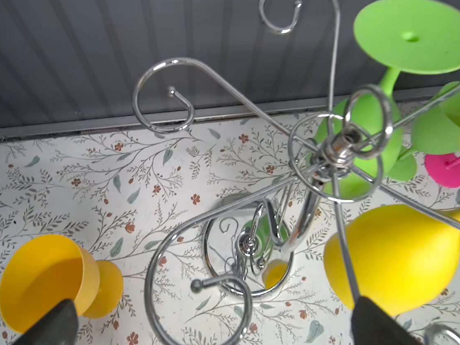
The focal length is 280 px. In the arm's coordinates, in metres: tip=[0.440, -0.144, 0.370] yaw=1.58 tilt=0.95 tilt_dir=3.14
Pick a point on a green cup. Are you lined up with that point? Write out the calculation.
Green cup: at (437, 130)
Spot straight below the gripper: (207, 313)
Gap right in the image ≈ 0.325 m
Gap up in the image ≈ 0.209 m
Image right, in the arm's axes = (cos(yaw), sin(yaw)) = (cos(1.58), sin(1.58)) = (-0.009, 1.000)
Image up, in the arm's axes = (-sin(yaw), cos(yaw)) = (-1.000, -0.009)
Move = gap right × image right + gap up × image up = 0.325 × (-0.009, 1.000) + 0.209 × (-1.000, -0.009) = (-0.212, 0.323) m
New position = tip + move = (0.440, -0.144) + (-0.212, 0.323) = (0.228, 0.179) m
Distance to move = √((-0.212)² + 0.323²) = 0.386 m
Lined up (within 0.02 m)? 0.386 ≥ 0.02, so no
